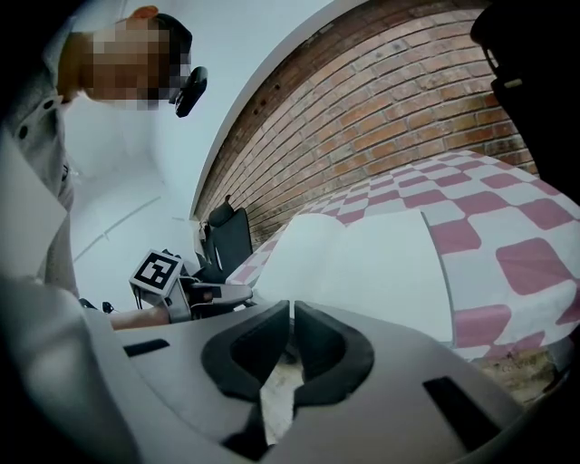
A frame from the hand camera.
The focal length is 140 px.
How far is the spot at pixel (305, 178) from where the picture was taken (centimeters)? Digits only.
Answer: 72.3
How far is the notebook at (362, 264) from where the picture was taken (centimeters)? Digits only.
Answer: 16.9
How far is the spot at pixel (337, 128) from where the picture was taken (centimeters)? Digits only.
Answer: 49.4
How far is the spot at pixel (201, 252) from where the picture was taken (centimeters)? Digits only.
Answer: 139.1
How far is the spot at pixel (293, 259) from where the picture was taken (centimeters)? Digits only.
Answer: 23.9
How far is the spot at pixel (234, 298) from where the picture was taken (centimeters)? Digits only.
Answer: 19.3
